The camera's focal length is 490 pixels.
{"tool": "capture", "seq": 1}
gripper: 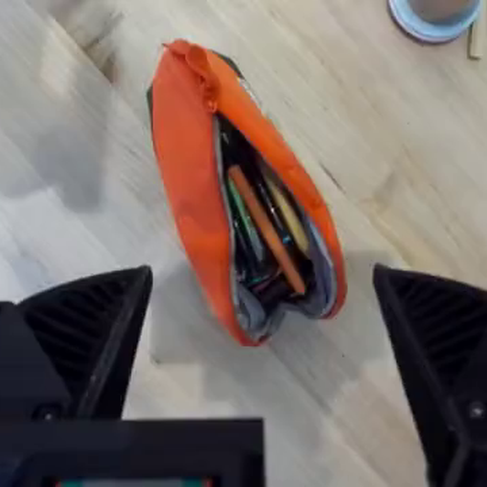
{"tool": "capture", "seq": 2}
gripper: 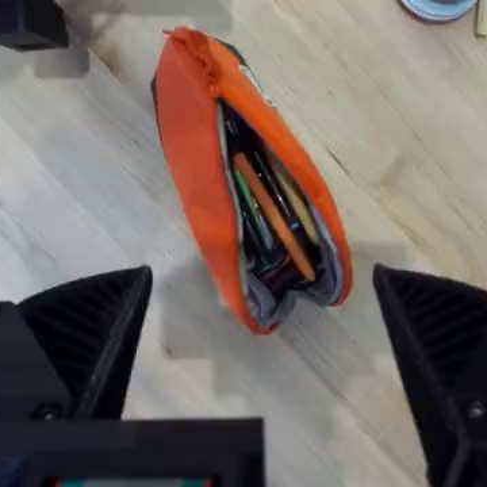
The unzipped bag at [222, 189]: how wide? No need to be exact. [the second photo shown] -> 4 inches
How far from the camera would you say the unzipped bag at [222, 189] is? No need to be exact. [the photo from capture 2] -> 13 inches
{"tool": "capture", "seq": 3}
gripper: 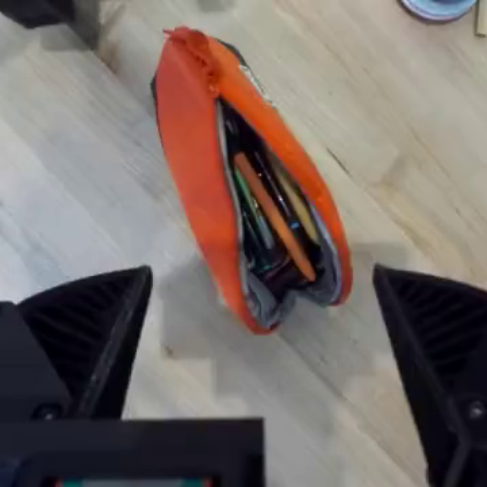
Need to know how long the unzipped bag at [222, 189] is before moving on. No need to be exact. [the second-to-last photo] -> 8 inches
